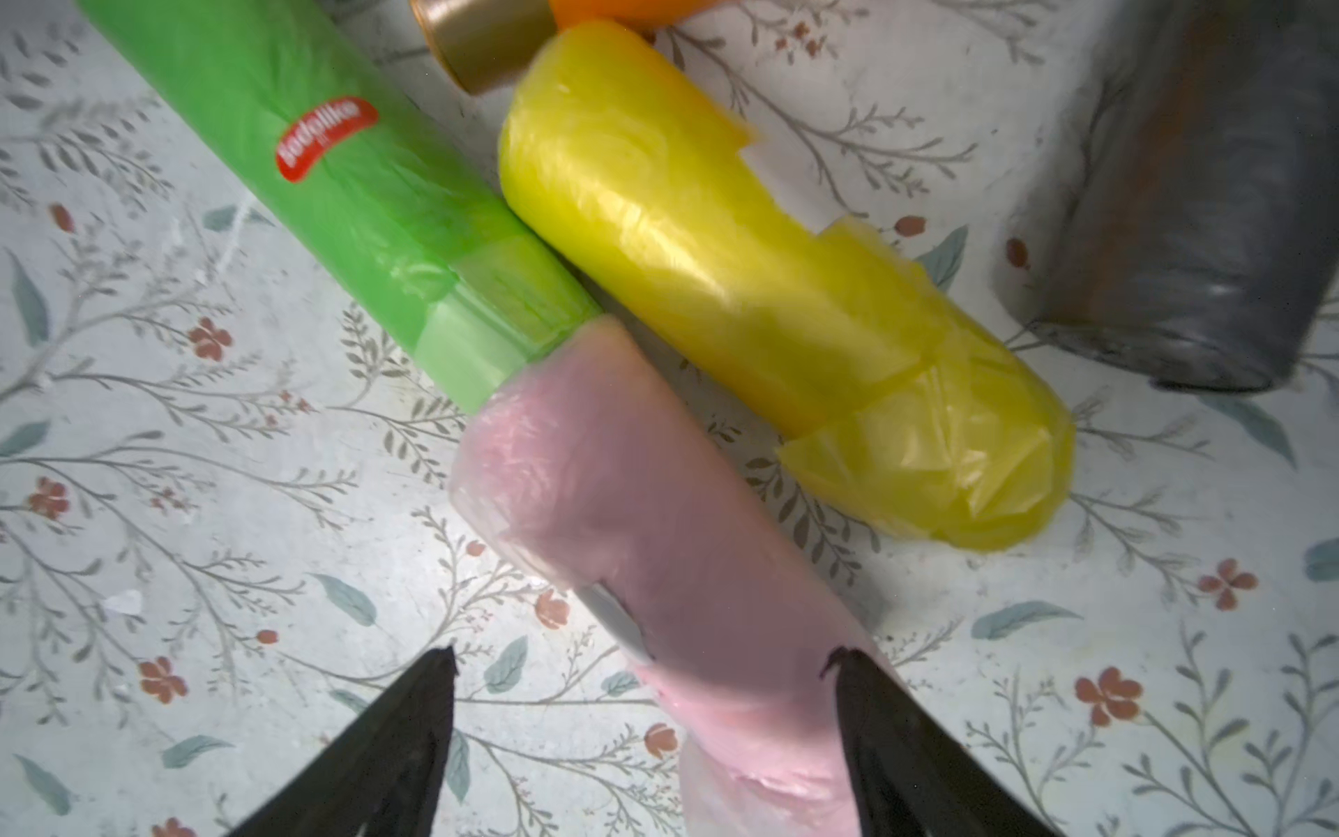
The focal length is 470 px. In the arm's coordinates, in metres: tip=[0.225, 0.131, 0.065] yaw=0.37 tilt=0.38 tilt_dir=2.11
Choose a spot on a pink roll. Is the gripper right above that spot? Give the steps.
Pink roll: at (597, 489)
Going straight down, the gripper lands at: (653, 658)
Error right in the image ≈ -0.014 m
Error up in the image ≈ 0.034 m
Image right, in the arm's axes = (cos(yaw), sin(yaw)) = (cos(0.37), sin(0.37)) = (0.932, 0.362)
Image up, in the arm's axes = (-sin(yaw), cos(yaw)) = (-0.362, 0.932)
Move = error right · image right + error up · image up = -0.014 · (0.932, 0.362) + 0.034 · (-0.362, 0.932) = (-0.025, 0.027) m
New position = tip + move = (0.225, 0.131) + (-0.025, 0.027) = (0.200, 0.158) m
Distance to move = √((-0.025)² + 0.027²) = 0.037 m
Lined up (within 0.02 m)? 0.037 ≥ 0.02, so no
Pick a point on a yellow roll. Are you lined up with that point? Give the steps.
Yellow roll: at (927, 431)
Going straight down, the gripper lands at: (653, 658)
Error right in the image ≈ 0.056 m
Error up in the image ≈ 0.047 m
Image right, in the arm's axes = (cos(yaw), sin(yaw)) = (cos(0.37), sin(0.37)) = (0.932, 0.362)
Image up, in the arm's axes = (-sin(yaw), cos(yaw)) = (-0.362, 0.932)
Move = error right · image right + error up · image up = 0.056 · (0.932, 0.362) + 0.047 · (-0.362, 0.932) = (0.035, 0.064) m
New position = tip + move = (0.225, 0.131) + (0.035, 0.064) = (0.260, 0.195) m
Distance to move = √(0.035² + 0.064²) = 0.073 m
Lined up (within 0.02 m)? 0.073 ≥ 0.02, so no
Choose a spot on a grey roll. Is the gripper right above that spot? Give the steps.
Grey roll: at (1197, 259)
Going straight down, the gripper lands at: (653, 658)
Error right in the image ≈ 0.115 m
Error up in the image ≈ 0.082 m
Image right, in the arm's axes = (cos(yaw), sin(yaw)) = (cos(0.37), sin(0.37)) = (0.932, 0.362)
Image up, in the arm's axes = (-sin(yaw), cos(yaw)) = (-0.362, 0.932)
Move = error right · image right + error up · image up = 0.115 · (0.932, 0.362) + 0.082 · (-0.362, 0.932) = (0.077, 0.118) m
New position = tip + move = (0.225, 0.131) + (0.077, 0.118) = (0.302, 0.249) m
Distance to move = √(0.077² + 0.118²) = 0.141 m
Lined up (within 0.02 m)? 0.141 ≥ 0.02, so no
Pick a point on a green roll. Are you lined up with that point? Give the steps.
Green roll: at (323, 137)
Going straight down, the gripper lands at: (653, 658)
Error right in the image ≈ -0.077 m
Error up in the image ≈ 0.107 m
Image right, in the arm's axes = (cos(yaw), sin(yaw)) = (cos(0.37), sin(0.37)) = (0.932, 0.362)
Image up, in the arm's axes = (-sin(yaw), cos(yaw)) = (-0.362, 0.932)
Move = error right · image right + error up · image up = -0.077 · (0.932, 0.362) + 0.107 · (-0.362, 0.932) = (-0.110, 0.072) m
New position = tip + move = (0.225, 0.131) + (-0.110, 0.072) = (0.115, 0.203) m
Distance to move = √((-0.110)² + 0.072²) = 0.131 m
Lined up (within 0.02 m)? 0.131 ≥ 0.02, so no
